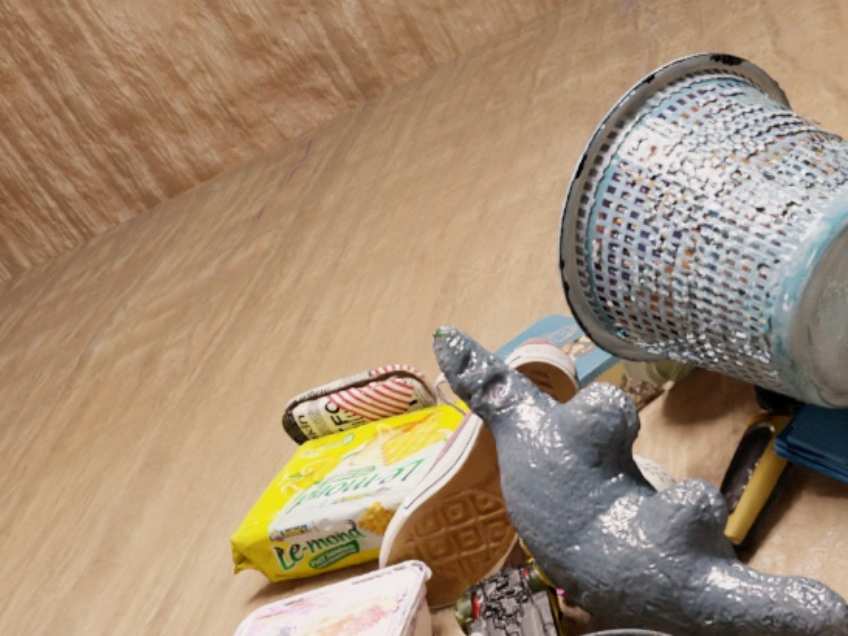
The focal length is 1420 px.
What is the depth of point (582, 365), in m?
1.249
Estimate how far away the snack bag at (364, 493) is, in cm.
125.1
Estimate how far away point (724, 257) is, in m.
1.138
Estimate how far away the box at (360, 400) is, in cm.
133.0
